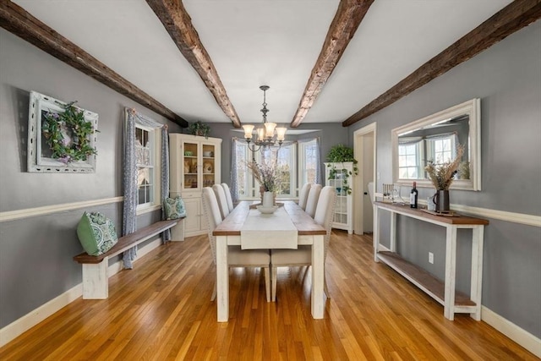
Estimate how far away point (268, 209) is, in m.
3.068
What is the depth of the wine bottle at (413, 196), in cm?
299.2
